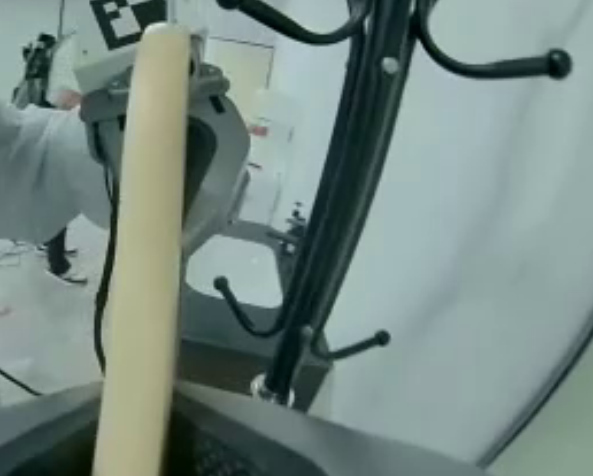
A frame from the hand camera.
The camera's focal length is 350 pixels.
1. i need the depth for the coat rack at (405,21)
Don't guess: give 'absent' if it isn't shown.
0.251 meters
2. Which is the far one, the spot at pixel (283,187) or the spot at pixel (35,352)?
the spot at pixel (283,187)
